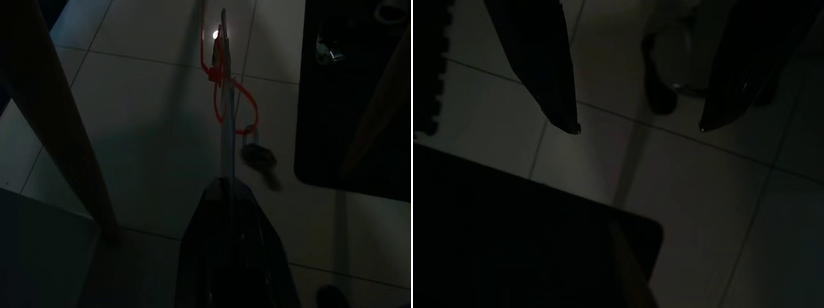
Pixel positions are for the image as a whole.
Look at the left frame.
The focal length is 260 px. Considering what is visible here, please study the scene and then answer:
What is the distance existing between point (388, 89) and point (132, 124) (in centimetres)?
67.6

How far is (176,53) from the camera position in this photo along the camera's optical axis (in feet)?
3.00

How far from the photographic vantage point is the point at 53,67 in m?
0.25

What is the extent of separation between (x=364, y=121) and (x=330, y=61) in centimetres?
45.1

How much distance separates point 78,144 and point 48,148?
0.04 meters

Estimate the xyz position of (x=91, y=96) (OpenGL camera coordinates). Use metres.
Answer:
(-0.383, 0.196, -0.864)

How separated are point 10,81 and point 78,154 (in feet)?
0.44

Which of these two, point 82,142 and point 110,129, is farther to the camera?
point 110,129

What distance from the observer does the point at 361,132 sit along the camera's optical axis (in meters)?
0.57

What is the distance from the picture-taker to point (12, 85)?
0.23m

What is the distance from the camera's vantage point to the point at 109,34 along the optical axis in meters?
0.95

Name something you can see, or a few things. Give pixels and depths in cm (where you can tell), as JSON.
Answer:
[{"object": "dark key fob", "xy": [258, 155], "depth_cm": 78.5}, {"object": "orange cord", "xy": [216, 75]}]

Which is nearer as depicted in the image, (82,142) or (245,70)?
(82,142)

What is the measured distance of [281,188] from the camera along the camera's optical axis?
29.69 inches

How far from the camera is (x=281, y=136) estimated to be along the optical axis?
0.81 m

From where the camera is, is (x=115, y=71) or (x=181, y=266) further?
(x=115, y=71)

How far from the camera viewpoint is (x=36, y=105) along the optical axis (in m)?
0.26

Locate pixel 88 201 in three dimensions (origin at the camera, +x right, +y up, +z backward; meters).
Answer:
(-0.209, -0.084, -0.458)
